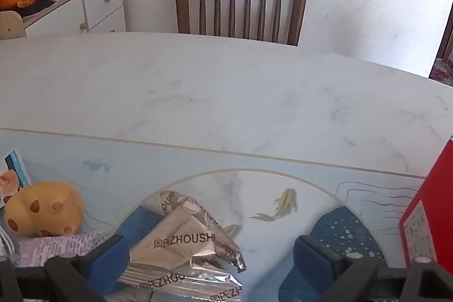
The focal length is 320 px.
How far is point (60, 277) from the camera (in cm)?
7.7
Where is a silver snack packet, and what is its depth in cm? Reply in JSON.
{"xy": [175, 260], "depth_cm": 20.2}
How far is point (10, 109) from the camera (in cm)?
39.5
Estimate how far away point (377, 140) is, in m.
0.354
